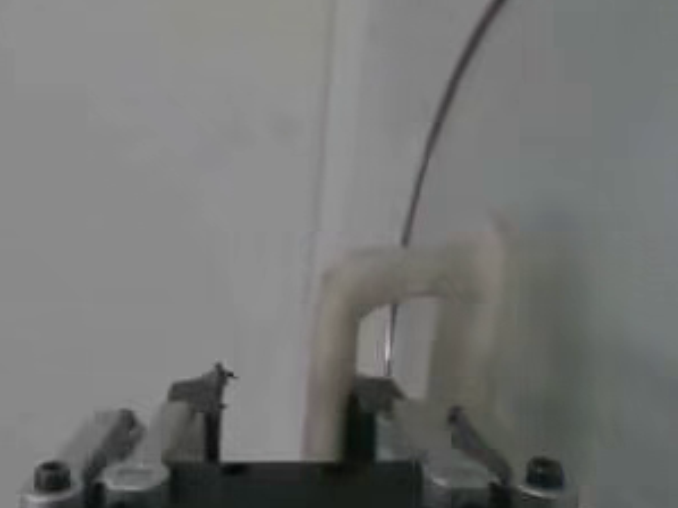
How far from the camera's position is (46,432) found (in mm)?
533

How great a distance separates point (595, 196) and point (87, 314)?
0.416 meters

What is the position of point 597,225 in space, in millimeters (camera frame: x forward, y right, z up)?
(211, 69, 8)

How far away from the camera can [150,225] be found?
0.543 metres

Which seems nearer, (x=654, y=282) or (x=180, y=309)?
(x=654, y=282)

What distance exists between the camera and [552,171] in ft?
0.764

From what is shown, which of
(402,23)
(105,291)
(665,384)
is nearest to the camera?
(665,384)

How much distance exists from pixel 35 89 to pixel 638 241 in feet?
1.446

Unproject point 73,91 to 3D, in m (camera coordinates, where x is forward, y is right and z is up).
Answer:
(0.516, -0.192, 0.117)

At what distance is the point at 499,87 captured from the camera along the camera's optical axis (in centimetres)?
26.6

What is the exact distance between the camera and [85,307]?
1.754 ft

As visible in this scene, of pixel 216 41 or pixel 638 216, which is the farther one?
pixel 216 41

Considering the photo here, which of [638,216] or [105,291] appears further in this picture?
[105,291]

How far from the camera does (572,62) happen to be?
0.224 meters

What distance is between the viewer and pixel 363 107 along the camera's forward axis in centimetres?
44.5

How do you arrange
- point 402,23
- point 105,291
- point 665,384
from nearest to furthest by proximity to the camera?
point 665,384
point 402,23
point 105,291

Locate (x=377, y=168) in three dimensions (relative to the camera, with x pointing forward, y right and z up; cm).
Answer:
(41.4, 2.0, 4.7)

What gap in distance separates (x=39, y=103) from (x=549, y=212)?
1.317ft

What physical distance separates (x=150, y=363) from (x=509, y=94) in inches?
14.90

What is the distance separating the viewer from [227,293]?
0.564m

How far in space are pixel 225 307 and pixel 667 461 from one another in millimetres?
415

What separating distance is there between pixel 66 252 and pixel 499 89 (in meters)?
0.369

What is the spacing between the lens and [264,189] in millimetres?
564
